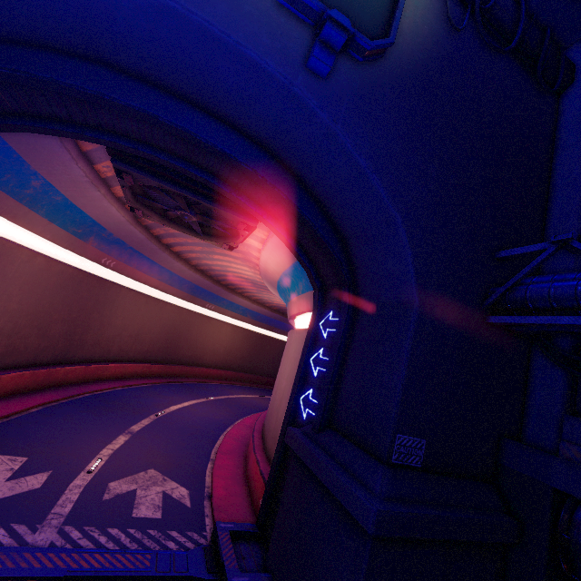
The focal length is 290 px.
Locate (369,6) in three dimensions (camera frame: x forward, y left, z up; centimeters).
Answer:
(648, -175, 633)

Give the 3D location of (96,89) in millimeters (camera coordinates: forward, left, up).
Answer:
(7160, 4777, 4956)

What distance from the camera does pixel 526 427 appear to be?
26.9 feet

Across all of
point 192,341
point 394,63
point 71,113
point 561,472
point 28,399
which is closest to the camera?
point 561,472

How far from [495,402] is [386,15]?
10036mm

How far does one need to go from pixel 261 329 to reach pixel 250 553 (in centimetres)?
3737

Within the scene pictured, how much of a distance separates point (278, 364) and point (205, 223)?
3703 centimetres

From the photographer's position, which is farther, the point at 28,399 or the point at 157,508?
the point at 28,399

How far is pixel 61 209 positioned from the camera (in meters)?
14.4

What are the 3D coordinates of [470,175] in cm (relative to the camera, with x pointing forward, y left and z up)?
(830, -515, 328)

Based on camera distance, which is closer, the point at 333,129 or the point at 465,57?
the point at 333,129

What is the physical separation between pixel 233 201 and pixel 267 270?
7.23 meters

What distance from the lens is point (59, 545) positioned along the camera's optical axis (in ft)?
25.2

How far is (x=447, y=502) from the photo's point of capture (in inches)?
256

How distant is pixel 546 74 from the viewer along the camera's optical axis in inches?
396

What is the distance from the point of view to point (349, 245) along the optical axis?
9258 mm

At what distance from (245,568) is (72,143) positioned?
15.0m

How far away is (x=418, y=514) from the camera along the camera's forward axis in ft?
19.1

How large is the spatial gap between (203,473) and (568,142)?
1937 cm

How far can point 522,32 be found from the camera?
9.28 metres

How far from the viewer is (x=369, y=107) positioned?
7.08 metres

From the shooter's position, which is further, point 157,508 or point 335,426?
point 157,508

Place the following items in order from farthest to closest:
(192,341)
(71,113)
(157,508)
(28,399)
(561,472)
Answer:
1. (192,341)
2. (28,399)
3. (157,508)
4. (71,113)
5. (561,472)
